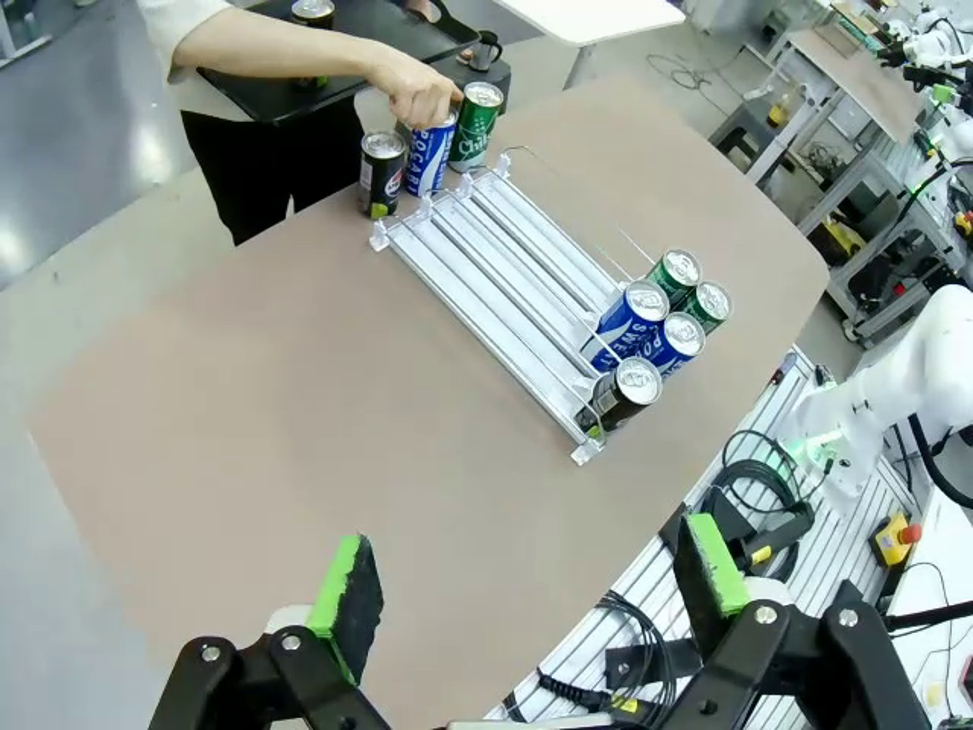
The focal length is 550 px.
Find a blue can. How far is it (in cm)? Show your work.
Location: (640, 311)
Endpoints: (608, 311), (642, 339)
Size in pixels = √((642 - 608)² + (339 - 311)²) = 44 px
Real size ≈ 4.8 cm
Depth = focal length × real size / size in pixels = 550 × 4.8 / 44 = 60.0 cm
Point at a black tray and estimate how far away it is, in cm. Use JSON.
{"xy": [268, 99], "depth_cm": 58.6}
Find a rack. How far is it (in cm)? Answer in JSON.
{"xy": [505, 266], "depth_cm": 70.2}
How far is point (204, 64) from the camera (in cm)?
53.4
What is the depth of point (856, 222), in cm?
217.4
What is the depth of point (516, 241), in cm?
72.5
